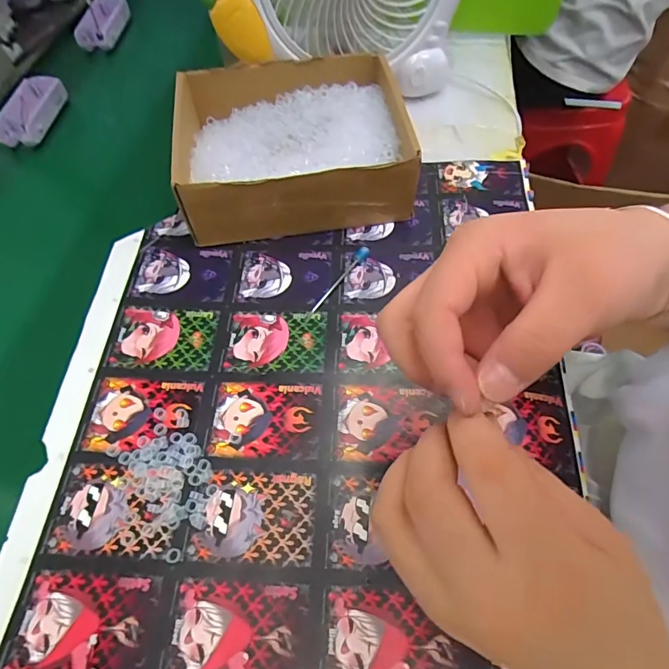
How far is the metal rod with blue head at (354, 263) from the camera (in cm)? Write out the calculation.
Endpoints: (369, 249), (308, 313)
Physical size ≈ 7.7 cm
Size in the image = √((369 - 308)² + (313 - 249)²) = 88 px
Focal length ≈ 450 px
Distance = focal length · physical size / size in the image = 450 · 7.7 / 88 = 39.4 cm
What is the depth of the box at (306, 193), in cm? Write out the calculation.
Endpoints: (170, 151), (421, 151)
Physical size ≈ 24.3 cm
Size in the image = 421 - 170 = 251 px
Distance = focal length · physical size / size in the image = 450 · 24.3 / 251 = 43.6 cm
